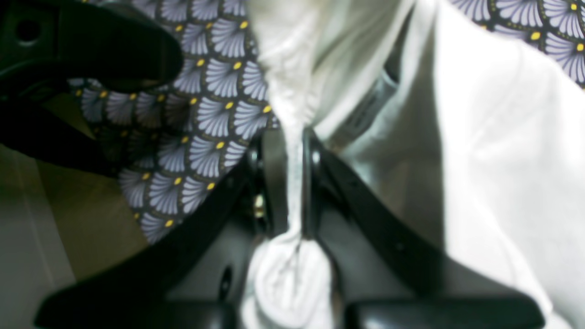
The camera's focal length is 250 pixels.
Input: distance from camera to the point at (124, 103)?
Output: 7 inches
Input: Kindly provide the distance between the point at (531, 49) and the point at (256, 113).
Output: 6 inches
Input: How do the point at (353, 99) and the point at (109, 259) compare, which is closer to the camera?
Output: the point at (353, 99)
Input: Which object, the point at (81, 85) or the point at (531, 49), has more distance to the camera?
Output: the point at (81, 85)
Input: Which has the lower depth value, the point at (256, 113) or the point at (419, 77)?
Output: the point at (419, 77)
